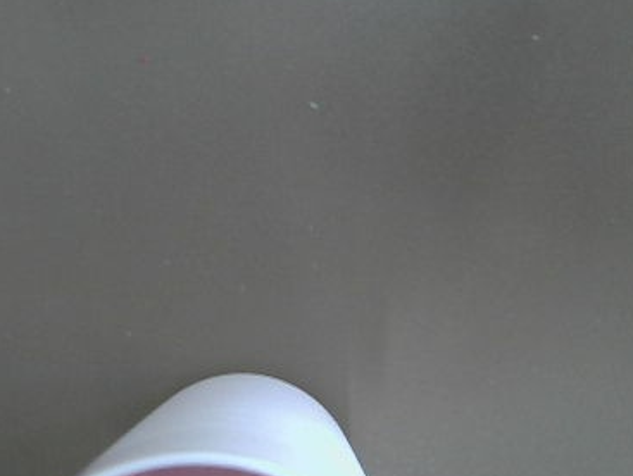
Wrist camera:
Does the surface at (461, 202) sit beyond the 120 millimetres mark from the camera?

yep

Please give distance of the surface at (221, 425) from the surface at (326, 425).

Best guess: 39 millimetres.

Is the distance from the camera to the surface at (221, 425) smaller than the distance from the camera to the surface at (326, 425)?

yep

Could you work out the distance between the surface at (282, 87) and the surface at (461, 202)?

Approximately 55 millimetres.

Which one is closer up, the surface at (282, 87) or the surface at (230, 457)?

The surface at (230, 457) is closest.

Not the pixel distance, the real one: how far is the surface at (571, 38) from the surface at (230, 457)?

132 millimetres or so.

